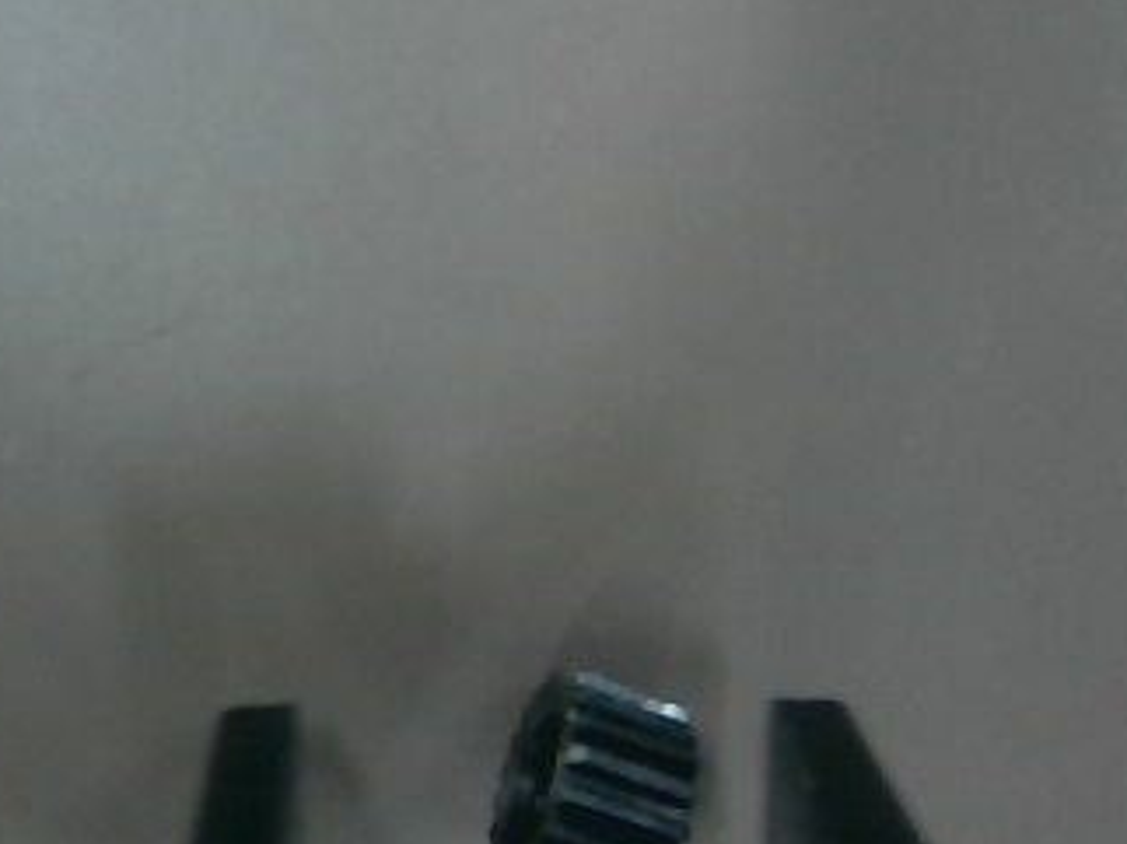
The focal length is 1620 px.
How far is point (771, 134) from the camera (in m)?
0.149
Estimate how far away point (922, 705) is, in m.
0.162
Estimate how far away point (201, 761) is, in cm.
16.0
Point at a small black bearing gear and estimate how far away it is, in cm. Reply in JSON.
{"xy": [596, 803], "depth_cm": 14.9}
